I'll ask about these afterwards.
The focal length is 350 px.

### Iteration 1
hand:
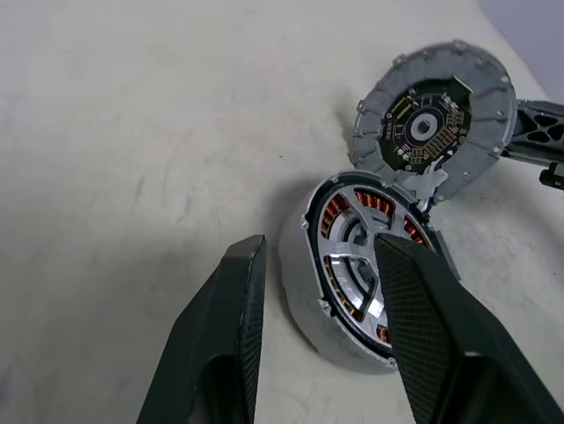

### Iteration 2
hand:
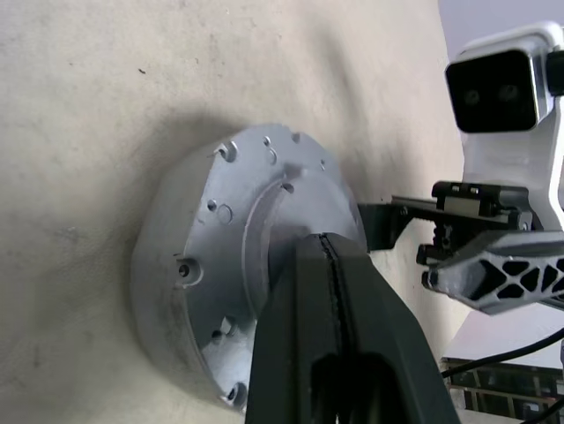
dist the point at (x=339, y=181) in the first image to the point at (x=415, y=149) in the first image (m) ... 0.07

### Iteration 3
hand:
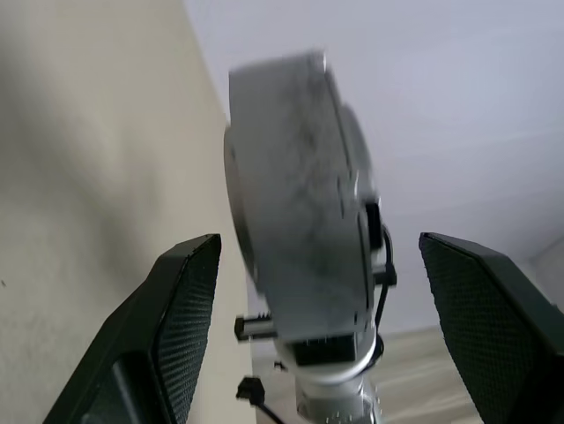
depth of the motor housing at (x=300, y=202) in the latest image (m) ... 0.08
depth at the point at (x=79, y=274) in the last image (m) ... 0.18
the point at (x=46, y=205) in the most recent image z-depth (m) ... 0.17
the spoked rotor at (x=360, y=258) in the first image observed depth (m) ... 0.15
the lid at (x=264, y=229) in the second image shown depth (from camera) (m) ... 0.10
